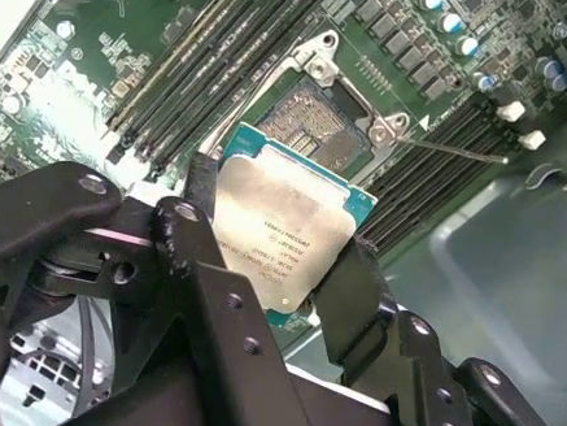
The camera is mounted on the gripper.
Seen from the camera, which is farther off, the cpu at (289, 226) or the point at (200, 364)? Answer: the cpu at (289, 226)
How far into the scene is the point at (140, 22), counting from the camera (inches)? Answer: 9.5 in
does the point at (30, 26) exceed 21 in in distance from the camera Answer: nope
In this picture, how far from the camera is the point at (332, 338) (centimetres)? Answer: 13.6 cm
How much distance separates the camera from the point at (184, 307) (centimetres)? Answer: 8.3 cm
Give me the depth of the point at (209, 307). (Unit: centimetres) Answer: 7.9 cm
